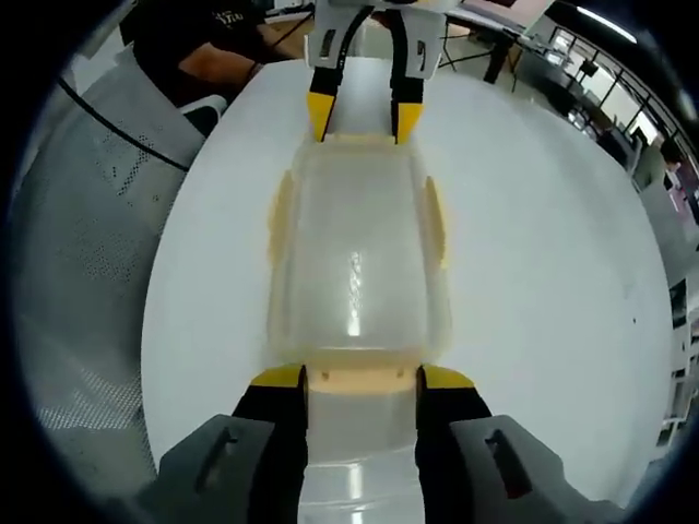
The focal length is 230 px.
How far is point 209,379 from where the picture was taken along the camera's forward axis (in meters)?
0.118

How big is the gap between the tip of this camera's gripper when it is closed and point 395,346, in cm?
1.4

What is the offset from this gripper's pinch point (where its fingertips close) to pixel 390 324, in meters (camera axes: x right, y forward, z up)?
(0.009, 0.010, 0.020)

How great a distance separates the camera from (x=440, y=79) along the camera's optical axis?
0.912 feet

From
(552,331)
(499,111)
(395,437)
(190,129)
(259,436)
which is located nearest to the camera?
(259,436)

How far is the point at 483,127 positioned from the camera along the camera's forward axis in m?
0.226

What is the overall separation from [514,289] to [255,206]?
213 millimetres

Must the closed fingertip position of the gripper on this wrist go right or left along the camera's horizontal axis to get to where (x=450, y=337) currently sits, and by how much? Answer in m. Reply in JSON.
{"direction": "right", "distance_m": 0.048}

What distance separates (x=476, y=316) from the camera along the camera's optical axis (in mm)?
142

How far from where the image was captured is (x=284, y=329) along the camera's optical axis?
0.437 feet

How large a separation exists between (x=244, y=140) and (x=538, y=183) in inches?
13.13

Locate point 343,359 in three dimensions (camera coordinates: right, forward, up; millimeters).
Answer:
(-8, 124, -53)

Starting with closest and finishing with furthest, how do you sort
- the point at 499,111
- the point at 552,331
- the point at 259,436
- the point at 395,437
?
the point at 259,436 < the point at 395,437 < the point at 552,331 < the point at 499,111

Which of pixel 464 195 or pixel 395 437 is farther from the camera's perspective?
pixel 464 195

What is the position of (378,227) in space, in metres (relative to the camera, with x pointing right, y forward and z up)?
(0.015, 0.161, 0.028)

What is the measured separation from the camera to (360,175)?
0.179 metres

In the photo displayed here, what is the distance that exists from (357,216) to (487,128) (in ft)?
0.758

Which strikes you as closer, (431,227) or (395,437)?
(395,437)

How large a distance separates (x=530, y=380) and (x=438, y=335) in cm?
9.2

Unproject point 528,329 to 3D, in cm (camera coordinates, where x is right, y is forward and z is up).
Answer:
(13.2, 13.9, -4.8)

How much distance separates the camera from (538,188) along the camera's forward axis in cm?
19.5

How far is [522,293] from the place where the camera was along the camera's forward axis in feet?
0.490

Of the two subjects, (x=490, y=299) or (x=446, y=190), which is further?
(x=446, y=190)

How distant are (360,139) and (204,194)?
0.501 feet

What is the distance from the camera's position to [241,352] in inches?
5.00

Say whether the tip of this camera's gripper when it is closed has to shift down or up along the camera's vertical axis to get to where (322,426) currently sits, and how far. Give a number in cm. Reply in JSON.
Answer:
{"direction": "down", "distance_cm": 4.0}
